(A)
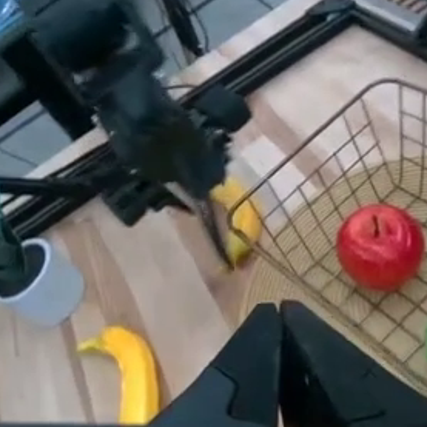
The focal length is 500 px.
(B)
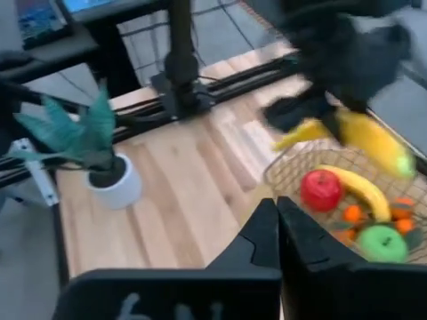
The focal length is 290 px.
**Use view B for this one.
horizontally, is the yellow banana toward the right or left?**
Right.

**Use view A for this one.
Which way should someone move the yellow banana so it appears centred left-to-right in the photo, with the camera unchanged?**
Right.

